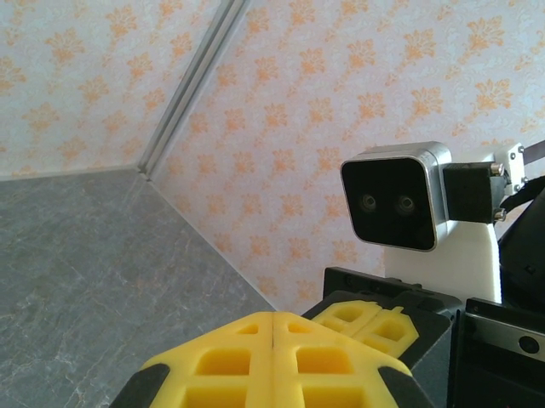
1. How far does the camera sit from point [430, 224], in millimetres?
127 mm
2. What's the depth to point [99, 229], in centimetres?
55.8 cm
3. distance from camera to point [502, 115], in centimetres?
52.6 cm
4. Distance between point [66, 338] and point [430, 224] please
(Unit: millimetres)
432 mm
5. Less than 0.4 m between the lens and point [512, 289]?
Yes
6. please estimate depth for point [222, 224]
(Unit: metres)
0.781 m
